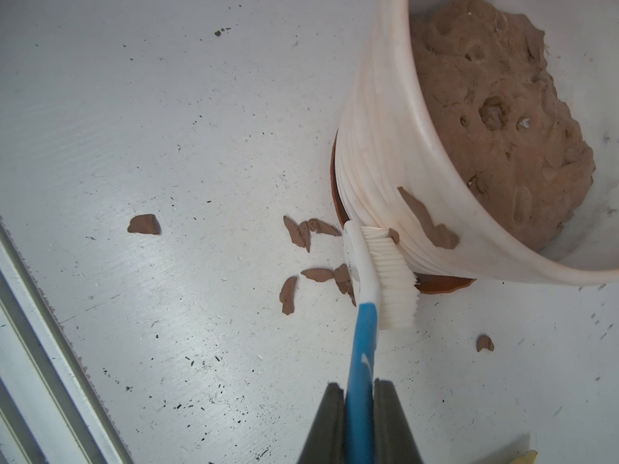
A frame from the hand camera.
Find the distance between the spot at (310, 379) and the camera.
roughly 9.8 inches
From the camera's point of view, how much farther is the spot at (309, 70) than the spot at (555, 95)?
roughly 5.2 inches
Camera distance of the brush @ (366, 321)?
roughly 3.9 inches
